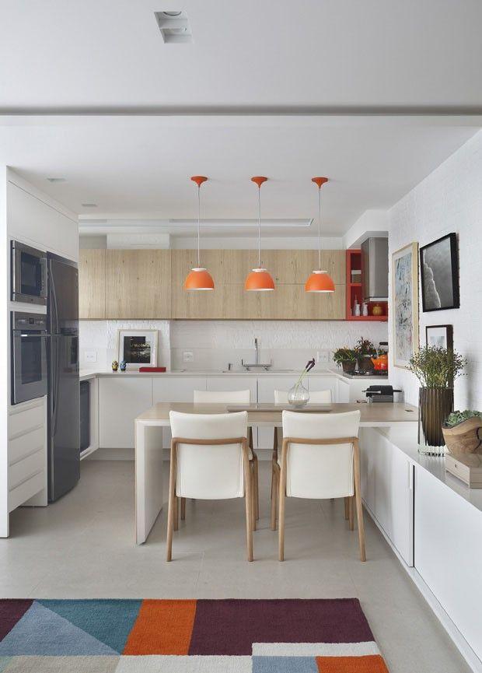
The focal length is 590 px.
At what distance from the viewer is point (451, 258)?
12.7 ft

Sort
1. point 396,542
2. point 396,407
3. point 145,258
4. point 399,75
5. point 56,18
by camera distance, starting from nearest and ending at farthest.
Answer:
point 56,18, point 399,75, point 396,542, point 396,407, point 145,258

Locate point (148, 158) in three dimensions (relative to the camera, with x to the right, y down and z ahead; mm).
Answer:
(-637, -1231, 4074)

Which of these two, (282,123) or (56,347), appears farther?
(56,347)

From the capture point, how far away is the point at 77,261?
5727 mm

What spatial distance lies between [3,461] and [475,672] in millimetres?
3184

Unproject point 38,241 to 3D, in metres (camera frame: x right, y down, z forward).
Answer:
(-1.64, -0.77, 4.77)

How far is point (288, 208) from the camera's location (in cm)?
575

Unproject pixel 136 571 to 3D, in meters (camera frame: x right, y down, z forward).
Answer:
(-0.63, 1.41, 3.54)

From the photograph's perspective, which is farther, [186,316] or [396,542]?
[186,316]

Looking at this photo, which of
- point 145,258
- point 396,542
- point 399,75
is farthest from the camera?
point 145,258

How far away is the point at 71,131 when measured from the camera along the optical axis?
354 centimetres

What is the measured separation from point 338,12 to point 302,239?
17.0 ft

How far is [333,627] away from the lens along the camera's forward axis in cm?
282

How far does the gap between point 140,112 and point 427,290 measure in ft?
7.95

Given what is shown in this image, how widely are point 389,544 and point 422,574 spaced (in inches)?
27.4

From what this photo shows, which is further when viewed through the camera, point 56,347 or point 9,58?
point 56,347

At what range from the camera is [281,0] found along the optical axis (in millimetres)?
2270

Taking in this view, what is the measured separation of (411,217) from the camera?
493cm

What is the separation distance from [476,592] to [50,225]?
422 cm

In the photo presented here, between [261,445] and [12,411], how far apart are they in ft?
10.8

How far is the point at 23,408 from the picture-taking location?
4426 mm

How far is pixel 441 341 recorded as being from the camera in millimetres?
4141
